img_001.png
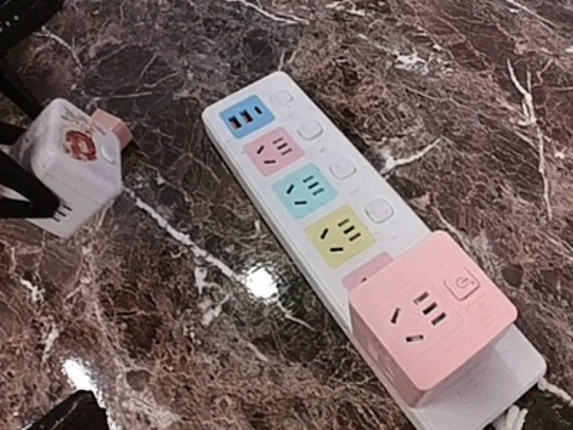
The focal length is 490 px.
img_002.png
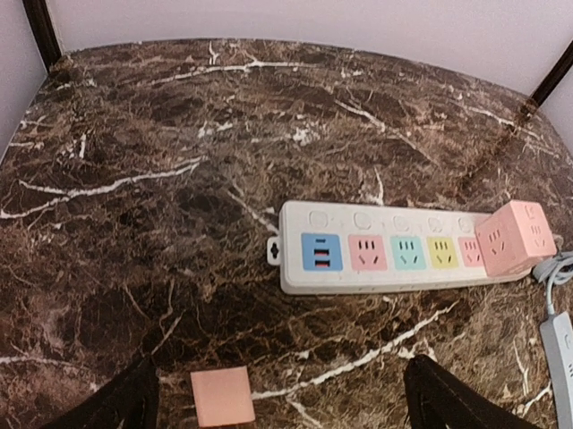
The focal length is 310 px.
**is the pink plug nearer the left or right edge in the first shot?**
right

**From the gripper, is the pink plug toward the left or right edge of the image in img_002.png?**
right

